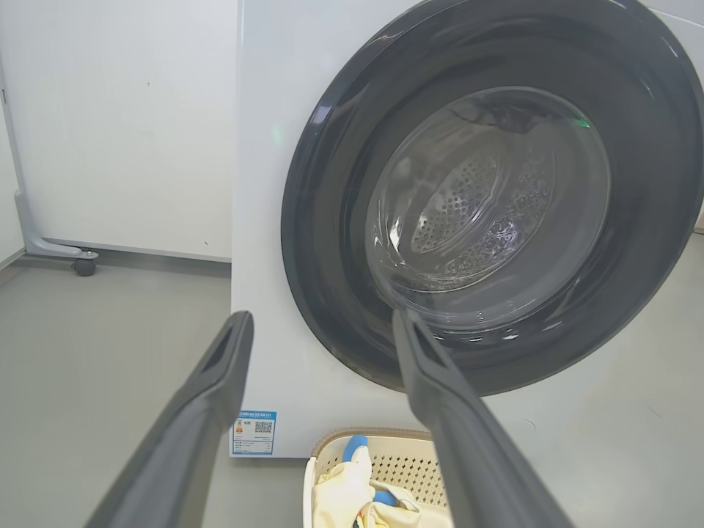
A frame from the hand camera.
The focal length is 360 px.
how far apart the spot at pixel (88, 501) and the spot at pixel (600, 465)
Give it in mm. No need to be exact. 944
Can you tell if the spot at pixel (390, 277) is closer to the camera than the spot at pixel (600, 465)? Yep.
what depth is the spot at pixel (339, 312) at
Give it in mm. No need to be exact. 442
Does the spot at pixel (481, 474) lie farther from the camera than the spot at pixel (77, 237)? Nope.
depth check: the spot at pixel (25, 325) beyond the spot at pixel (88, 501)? Yep.
